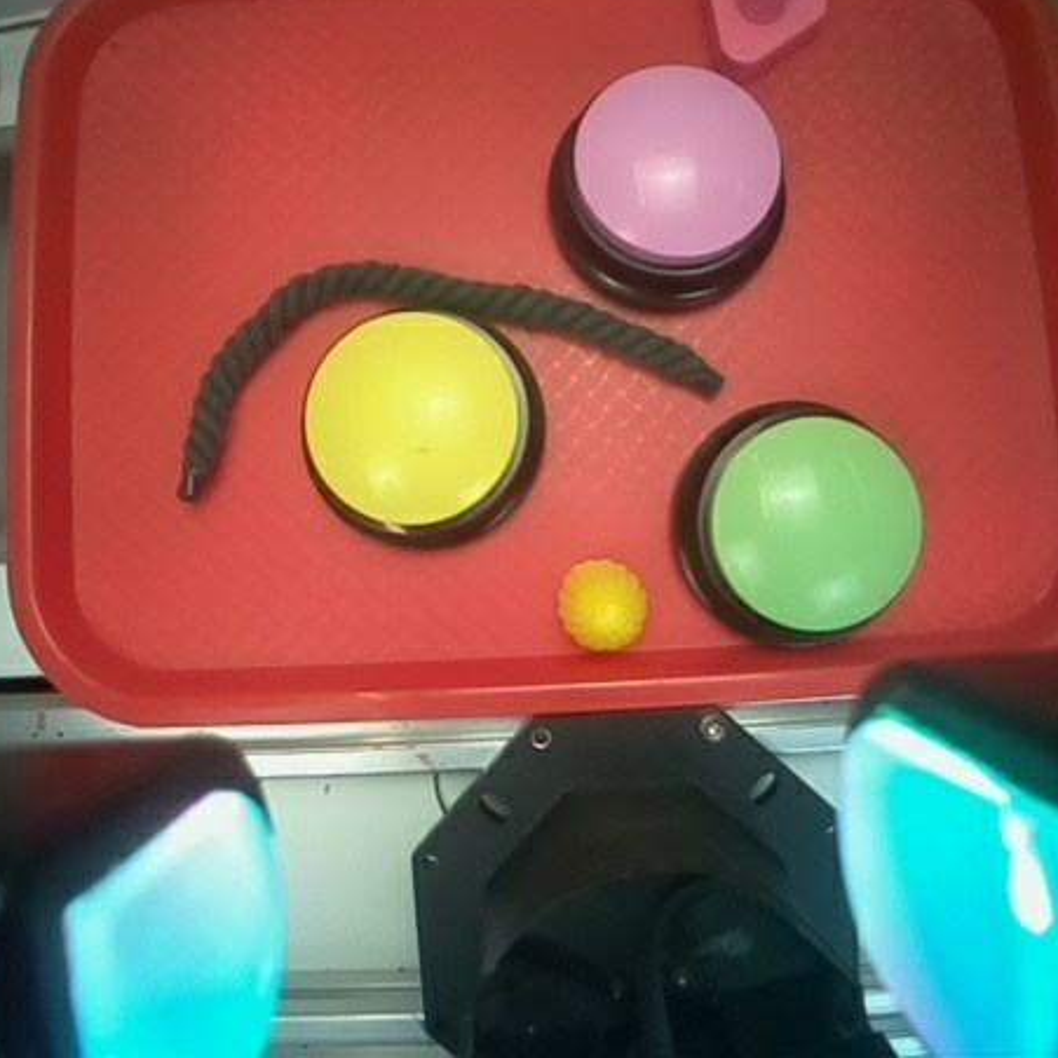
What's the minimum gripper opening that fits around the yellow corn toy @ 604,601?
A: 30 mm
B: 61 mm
A: 30 mm
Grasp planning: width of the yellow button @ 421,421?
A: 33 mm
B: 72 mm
B: 72 mm
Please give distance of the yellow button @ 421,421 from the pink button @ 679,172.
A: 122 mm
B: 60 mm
A: 122 mm
